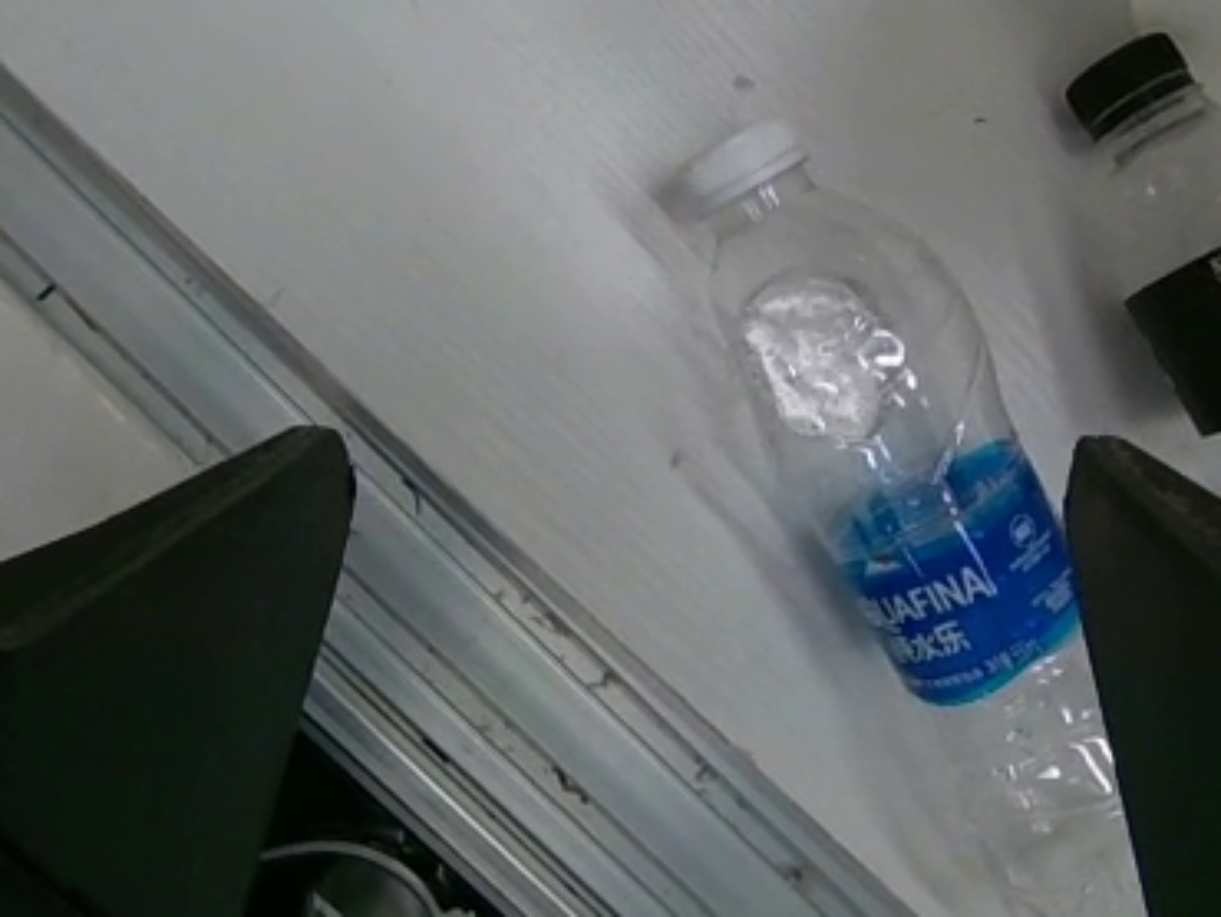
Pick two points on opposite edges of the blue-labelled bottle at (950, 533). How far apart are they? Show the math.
Physical size ≈ 5.3 cm
Edges: (847, 577), (1045, 495)
Apparent size = √((1045 − 847)² + (577 − 495)²) = 214 px
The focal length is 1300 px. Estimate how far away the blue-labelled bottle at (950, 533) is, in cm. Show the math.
Distance from the camera = focal length × physical size / apparent size = 1300 × 5.3 / 214 = 32.2 cm
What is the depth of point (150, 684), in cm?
10.2
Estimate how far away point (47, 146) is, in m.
0.327
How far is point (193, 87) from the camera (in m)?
0.332
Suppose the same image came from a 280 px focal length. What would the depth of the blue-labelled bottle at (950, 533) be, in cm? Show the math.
Distance from the camera = focal length × physical size / apparent size = 280 × 5.3 / 214 = 6.9 cm
